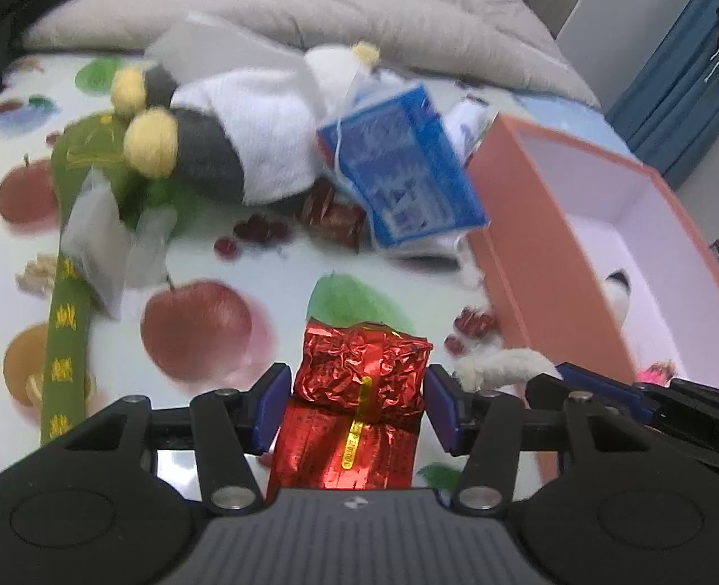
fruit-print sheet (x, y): (225, 271)
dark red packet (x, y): (334, 215)
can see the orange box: yep
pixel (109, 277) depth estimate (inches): 10.4
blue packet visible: yep
